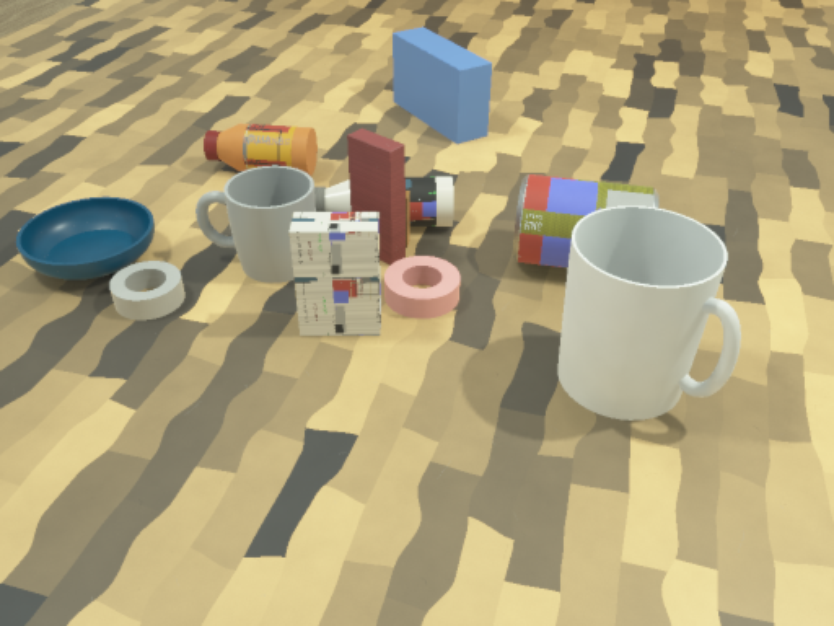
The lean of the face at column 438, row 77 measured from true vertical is 0 degrees.
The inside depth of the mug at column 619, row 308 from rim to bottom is 4.1 in.
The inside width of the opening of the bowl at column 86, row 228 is 4.1 in.
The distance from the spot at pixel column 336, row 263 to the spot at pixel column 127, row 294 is 6.8 in.
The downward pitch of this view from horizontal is 37 degrees.
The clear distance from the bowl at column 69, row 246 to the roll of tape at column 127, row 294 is 0.3 in.
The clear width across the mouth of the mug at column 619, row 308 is 3.6 in.
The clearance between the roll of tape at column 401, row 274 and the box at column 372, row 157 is 0.7 in.
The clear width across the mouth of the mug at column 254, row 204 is 2.6 in.
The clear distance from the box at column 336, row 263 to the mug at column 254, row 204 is 1.7 in.
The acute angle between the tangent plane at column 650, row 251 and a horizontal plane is 88 degrees.
